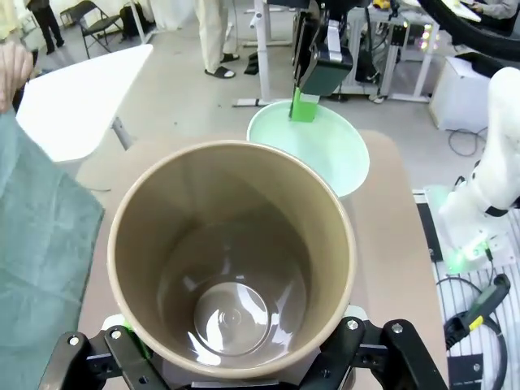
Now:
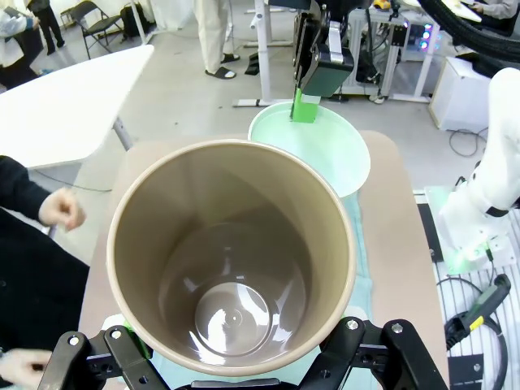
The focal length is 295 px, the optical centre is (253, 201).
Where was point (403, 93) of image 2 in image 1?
[402, 92]
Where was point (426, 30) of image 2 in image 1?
[426, 30]
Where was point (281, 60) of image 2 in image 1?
[280, 59]
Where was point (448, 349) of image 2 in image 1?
[448, 349]
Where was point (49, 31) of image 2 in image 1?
[48, 30]
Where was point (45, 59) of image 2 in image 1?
[44, 59]
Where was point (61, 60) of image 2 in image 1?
[60, 59]
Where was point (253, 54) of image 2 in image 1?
[253, 53]
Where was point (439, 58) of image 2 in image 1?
[439, 58]
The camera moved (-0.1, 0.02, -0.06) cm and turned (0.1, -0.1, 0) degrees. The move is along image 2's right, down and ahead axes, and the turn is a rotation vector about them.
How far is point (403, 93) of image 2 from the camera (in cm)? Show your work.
Match in image 1: (402, 92)
Lens distortion: too large to triangulate
Depth by eye ≈ 205.0 cm
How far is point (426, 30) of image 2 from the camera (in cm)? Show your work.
Match in image 1: (426, 30)
Lens distortion: too large to triangulate
Depth by eye ≈ 210.0 cm
